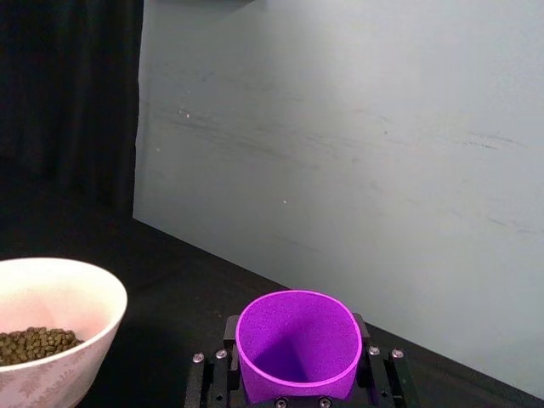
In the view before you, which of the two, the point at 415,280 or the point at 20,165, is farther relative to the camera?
the point at 20,165

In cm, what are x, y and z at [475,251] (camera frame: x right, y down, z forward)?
(39.9, 9.1, 64.9)

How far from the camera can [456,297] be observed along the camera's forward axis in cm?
67.8

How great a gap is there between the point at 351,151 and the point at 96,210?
519 millimetres

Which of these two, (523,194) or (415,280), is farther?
(415,280)

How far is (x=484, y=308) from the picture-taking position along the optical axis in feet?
2.164

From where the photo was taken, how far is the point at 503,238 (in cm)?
62.5

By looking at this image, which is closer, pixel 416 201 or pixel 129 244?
pixel 129 244

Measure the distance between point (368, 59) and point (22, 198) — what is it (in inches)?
27.78

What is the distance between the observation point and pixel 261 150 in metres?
0.811

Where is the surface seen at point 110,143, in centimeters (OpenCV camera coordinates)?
(-44.6, -17.0, 92.0)

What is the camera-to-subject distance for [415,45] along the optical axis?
25.08 inches

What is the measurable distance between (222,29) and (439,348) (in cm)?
88.3

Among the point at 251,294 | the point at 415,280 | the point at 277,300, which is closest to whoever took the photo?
the point at 277,300

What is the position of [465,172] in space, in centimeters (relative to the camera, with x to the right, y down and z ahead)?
(37.0, -6.1, 63.4)

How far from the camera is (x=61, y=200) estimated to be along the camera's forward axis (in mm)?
616

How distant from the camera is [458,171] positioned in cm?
63.9

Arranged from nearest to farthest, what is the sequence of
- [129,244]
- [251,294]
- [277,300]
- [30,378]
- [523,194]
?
[277,300] < [30,378] < [251,294] < [129,244] < [523,194]

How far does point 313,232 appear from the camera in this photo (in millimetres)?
788

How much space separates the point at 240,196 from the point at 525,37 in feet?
2.120

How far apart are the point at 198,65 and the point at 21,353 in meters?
0.755

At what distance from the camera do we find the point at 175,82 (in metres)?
0.890

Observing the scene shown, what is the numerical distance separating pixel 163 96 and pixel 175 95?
0.138 ft
